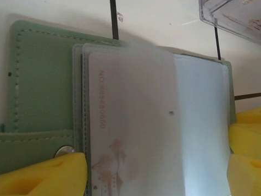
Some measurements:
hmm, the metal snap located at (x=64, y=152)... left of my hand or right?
left
